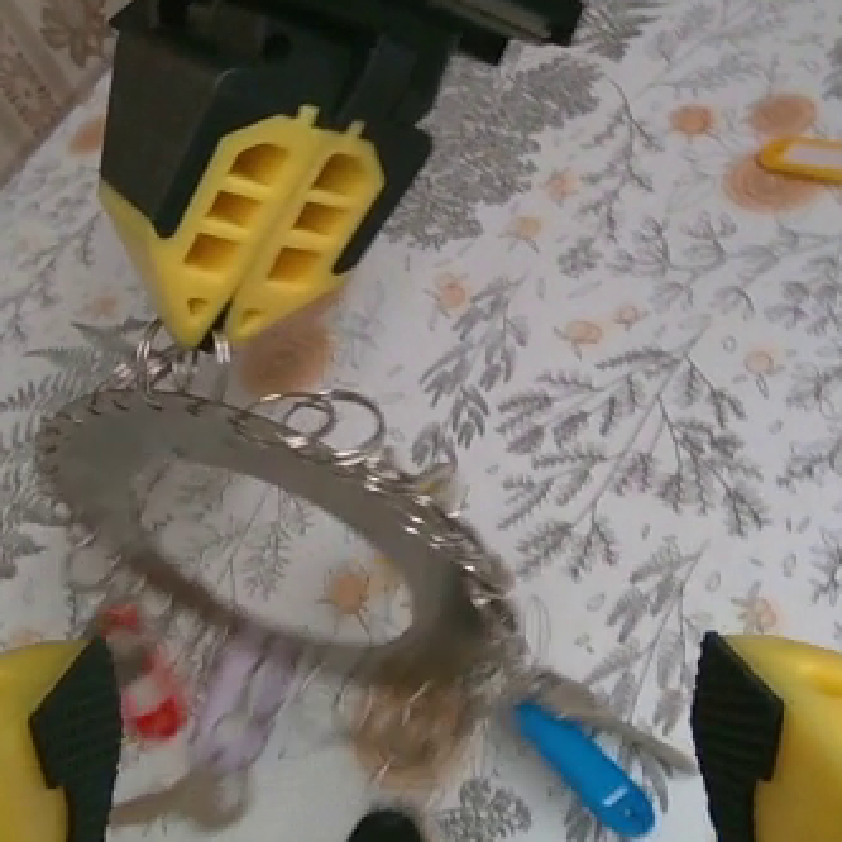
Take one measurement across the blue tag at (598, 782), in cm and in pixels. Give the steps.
True span ≈ 4.7 cm
Edges: (522, 705), (648, 832)
Apparent span = √((648 - 522)² + (832 - 705)²) = 179 px
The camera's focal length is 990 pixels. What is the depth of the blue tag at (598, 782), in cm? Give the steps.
Depth = focal length × true span / apparent span = 990 × 4.7 / 179 = 26.0 cm
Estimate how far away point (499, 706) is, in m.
0.302
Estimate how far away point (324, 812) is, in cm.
29.7
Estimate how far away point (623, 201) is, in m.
0.429
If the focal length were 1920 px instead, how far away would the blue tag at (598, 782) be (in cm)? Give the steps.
Depth = focal length × true span / apparent span = 1920 × 4.7 / 179 = 50.4 cm
